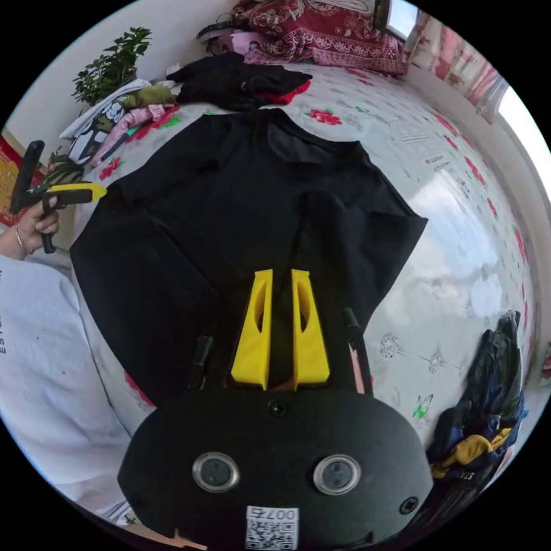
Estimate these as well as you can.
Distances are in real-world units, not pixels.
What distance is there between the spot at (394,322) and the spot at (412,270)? That's roughly 0.094 m.
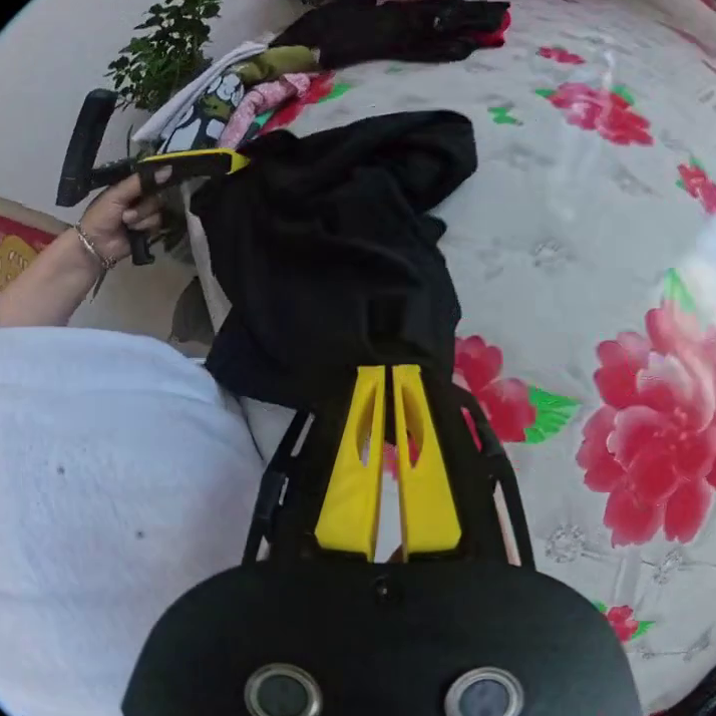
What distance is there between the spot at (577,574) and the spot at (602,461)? That's roughly 0.105 m.
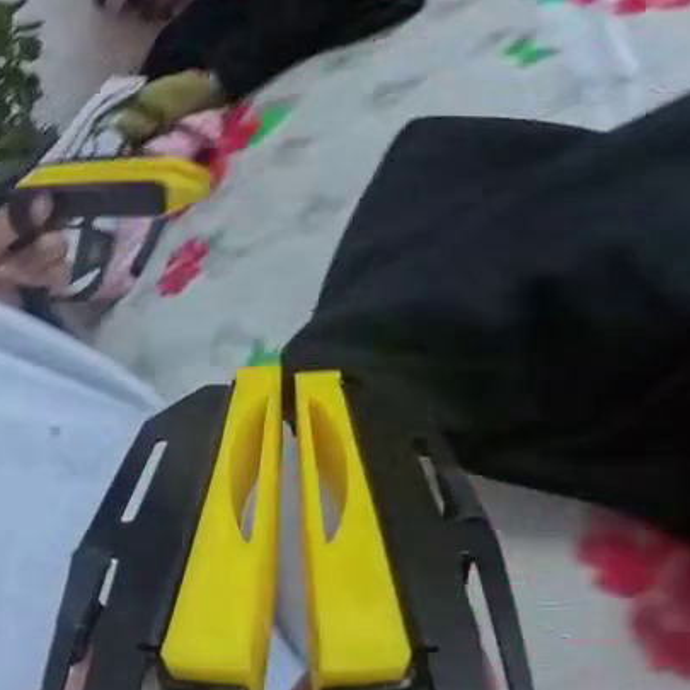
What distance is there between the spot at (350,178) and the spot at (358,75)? That's roughly 0.174 m.
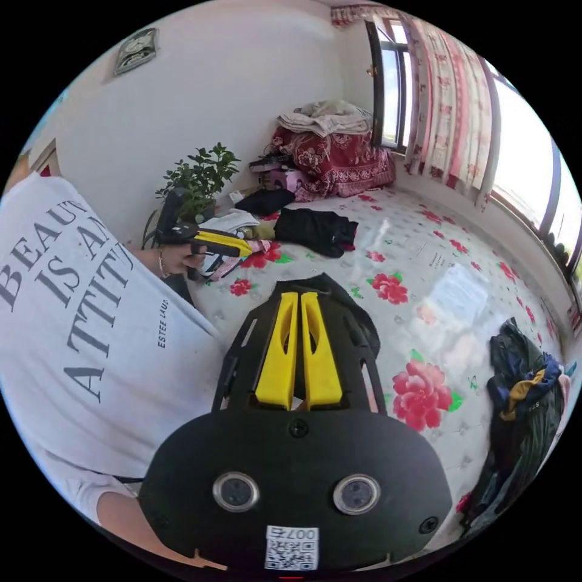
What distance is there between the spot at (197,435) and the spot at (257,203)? That's roughly 1.182 m.
